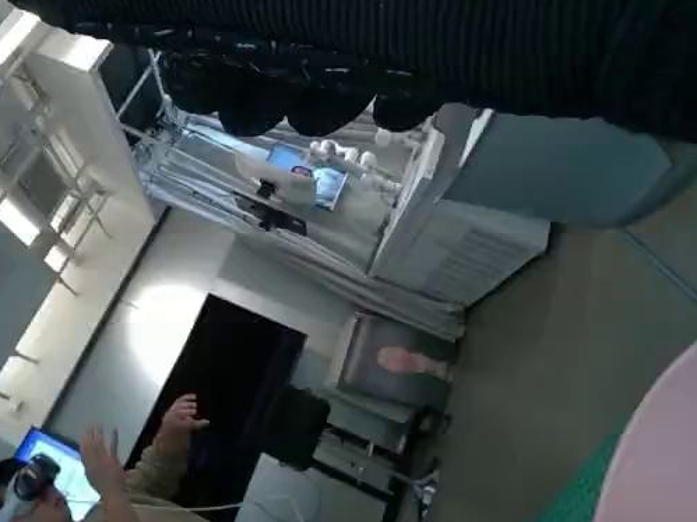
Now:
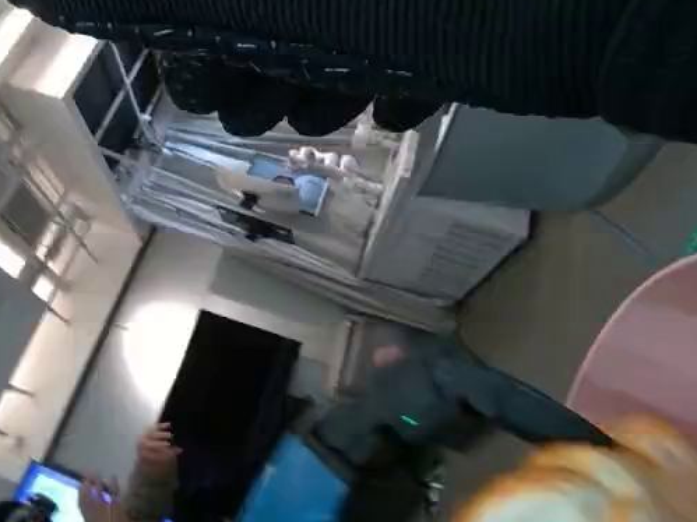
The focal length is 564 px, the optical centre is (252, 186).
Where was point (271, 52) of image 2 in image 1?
on the gripper
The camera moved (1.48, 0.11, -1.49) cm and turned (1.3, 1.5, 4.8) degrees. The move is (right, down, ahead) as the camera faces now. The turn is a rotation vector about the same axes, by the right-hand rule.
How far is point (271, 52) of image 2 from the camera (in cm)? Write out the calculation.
Match in image 1: it moves with the camera, so can't triangulate
Depth ≈ 9.4 cm
